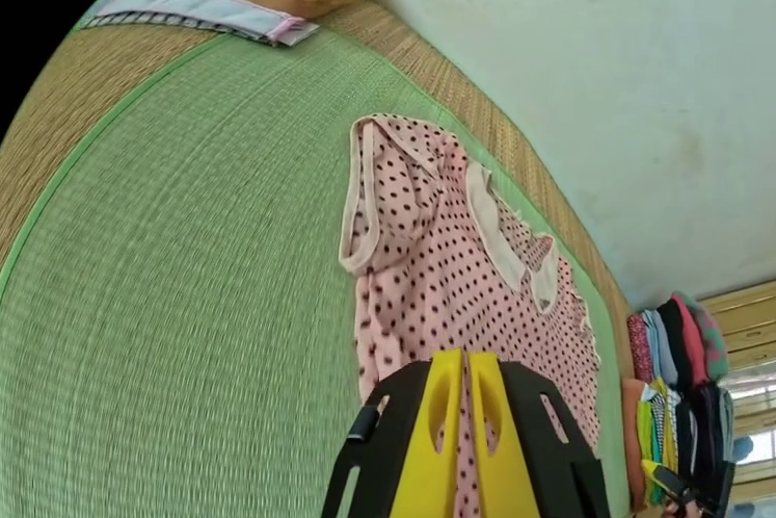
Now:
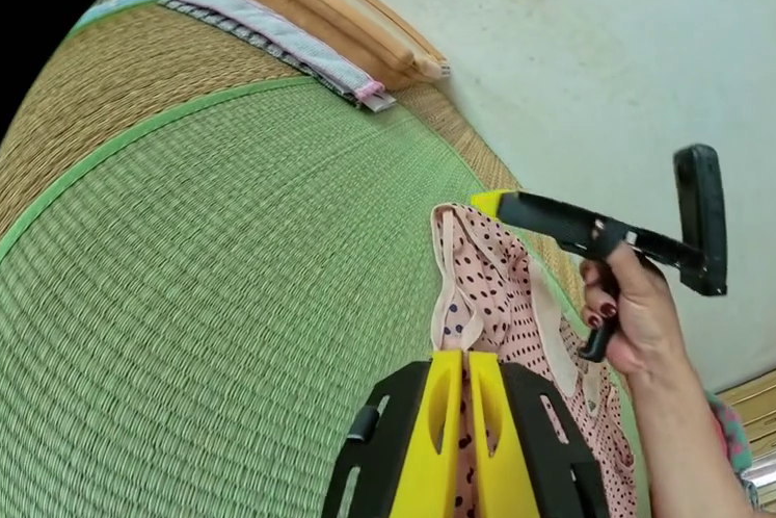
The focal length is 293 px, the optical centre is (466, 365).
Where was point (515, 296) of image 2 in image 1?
[447, 192]
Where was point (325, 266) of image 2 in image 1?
[240, 194]
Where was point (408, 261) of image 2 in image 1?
[320, 173]
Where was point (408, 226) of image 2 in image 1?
[321, 142]
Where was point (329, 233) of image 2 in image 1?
[243, 166]
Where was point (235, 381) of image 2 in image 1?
[177, 293]
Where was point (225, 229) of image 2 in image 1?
[161, 189]
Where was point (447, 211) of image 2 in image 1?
[368, 123]
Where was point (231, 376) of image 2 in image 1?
[174, 290]
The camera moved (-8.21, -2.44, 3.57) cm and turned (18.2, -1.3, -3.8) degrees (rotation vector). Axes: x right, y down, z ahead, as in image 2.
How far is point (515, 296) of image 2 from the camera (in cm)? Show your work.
Same point in image 1: (447, 192)
Lens distortion: too large to triangulate
Estimated depth ≈ 38.6 cm
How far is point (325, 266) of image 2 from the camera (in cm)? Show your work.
Same point in image 1: (240, 194)
Lens distortion: too large to triangulate
Estimated depth ≈ 18.9 cm
